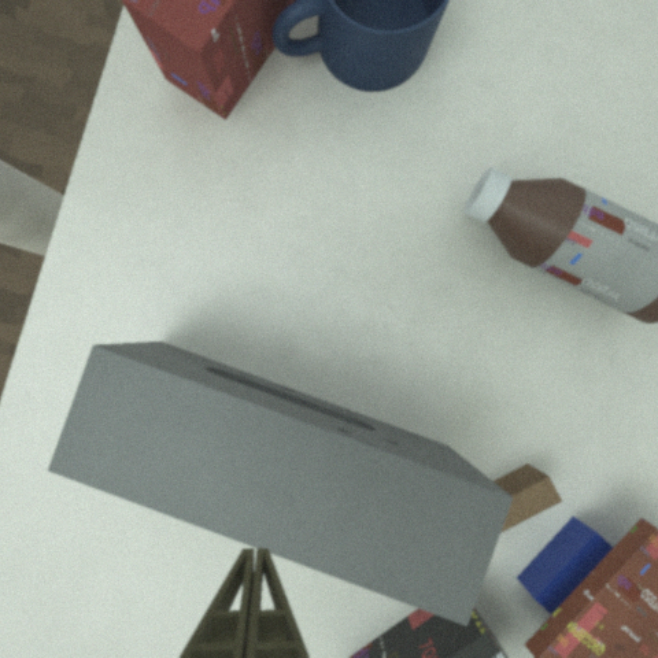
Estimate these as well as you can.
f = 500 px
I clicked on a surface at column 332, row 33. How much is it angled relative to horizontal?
90 degrees
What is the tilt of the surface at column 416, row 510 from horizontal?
0 degrees
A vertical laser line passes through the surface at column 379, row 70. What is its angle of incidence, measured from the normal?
90 degrees
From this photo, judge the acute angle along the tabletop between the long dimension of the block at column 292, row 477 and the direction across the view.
20 degrees
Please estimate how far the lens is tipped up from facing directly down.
2 degrees
